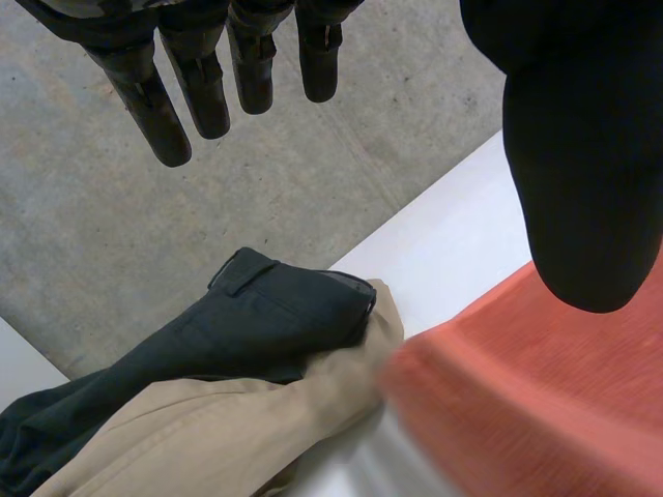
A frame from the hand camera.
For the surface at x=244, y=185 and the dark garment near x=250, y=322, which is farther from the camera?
The surface at x=244, y=185
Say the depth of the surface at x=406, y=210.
66.7 centimetres
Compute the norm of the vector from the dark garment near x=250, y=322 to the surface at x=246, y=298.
2.7 centimetres
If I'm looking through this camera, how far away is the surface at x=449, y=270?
39.5 centimetres
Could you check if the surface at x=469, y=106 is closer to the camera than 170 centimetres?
Yep
